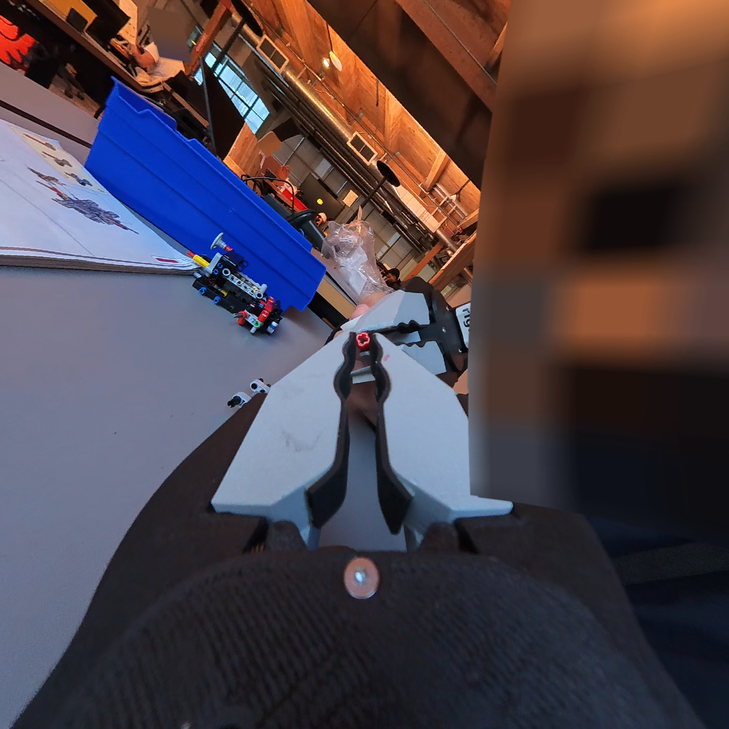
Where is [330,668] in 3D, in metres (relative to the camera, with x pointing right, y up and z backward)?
(-0.005, -0.041, -0.041)

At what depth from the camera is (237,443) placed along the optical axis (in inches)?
3.09

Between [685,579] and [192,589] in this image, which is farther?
[685,579]

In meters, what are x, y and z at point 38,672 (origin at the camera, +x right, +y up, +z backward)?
(-0.087, -0.082, -0.081)

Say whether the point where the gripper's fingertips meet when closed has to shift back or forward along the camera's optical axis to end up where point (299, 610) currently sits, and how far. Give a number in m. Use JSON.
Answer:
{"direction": "back", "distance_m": 0.106}

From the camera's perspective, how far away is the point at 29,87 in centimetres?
43.0

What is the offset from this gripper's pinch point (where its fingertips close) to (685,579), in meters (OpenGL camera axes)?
(0.207, -0.153, -0.045)

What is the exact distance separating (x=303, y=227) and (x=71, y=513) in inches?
35.75

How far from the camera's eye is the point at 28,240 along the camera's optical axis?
0.189 m

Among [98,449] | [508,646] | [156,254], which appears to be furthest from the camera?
[156,254]

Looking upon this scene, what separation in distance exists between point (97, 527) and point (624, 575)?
31.3cm

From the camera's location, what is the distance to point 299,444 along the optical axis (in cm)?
7.8

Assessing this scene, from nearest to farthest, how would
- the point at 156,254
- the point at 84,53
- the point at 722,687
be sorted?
the point at 722,687
the point at 156,254
the point at 84,53

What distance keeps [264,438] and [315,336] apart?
0.450 metres

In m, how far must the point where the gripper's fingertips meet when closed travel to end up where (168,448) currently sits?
0.117

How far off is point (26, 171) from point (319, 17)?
6.950 m

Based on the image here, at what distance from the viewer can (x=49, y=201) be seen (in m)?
0.243

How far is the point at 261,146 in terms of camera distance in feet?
9.886

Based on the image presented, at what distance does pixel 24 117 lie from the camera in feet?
1.130

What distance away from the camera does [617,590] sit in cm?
5.2

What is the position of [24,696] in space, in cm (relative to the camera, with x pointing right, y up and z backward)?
(-8.6, -8.4, -7.7)

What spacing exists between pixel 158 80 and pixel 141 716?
5432 millimetres

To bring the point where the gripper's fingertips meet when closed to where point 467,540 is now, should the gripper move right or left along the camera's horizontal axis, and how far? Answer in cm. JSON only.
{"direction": "right", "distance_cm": 2.0}

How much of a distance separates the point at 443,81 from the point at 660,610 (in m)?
4.915

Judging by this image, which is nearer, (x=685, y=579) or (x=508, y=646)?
(x=508, y=646)

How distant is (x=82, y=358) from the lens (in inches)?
6.38

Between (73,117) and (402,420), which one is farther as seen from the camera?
(73,117)
